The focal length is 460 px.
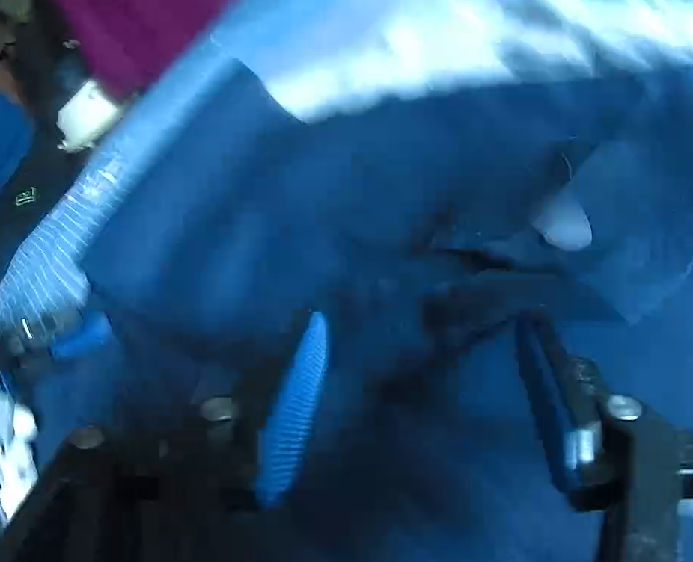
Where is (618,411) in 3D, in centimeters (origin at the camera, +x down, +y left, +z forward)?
(2.6, -4.9, 7.3)

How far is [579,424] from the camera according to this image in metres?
0.073

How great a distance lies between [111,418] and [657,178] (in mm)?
331

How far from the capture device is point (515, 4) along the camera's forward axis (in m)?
0.290

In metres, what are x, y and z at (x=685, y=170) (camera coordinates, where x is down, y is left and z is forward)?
(-0.042, -0.139, 0.150)

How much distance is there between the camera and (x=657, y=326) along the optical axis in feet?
0.428

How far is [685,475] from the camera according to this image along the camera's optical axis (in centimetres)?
6.2

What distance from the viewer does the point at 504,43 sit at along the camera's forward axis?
0.270 meters

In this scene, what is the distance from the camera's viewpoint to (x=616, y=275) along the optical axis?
150 mm

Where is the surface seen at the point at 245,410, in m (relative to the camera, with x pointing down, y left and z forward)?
(0.025, 0.019, 0.084)

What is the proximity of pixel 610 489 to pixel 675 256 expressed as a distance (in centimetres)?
11.3

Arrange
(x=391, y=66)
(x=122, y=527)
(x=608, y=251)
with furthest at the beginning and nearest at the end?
(x=391, y=66), (x=608, y=251), (x=122, y=527)

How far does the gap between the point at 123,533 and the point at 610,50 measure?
30.1 cm

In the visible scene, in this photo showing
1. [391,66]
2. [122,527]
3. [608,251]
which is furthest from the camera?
[391,66]

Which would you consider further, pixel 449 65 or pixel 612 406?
pixel 449 65

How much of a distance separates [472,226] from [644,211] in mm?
77

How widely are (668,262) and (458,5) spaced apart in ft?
0.985

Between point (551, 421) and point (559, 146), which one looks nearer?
point (551, 421)

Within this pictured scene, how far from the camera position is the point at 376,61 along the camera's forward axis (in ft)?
1.122

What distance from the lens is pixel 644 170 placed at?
163 millimetres

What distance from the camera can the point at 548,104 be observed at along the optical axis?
0.217 m

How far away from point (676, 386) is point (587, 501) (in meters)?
0.077

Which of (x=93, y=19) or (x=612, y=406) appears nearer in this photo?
(x=612, y=406)
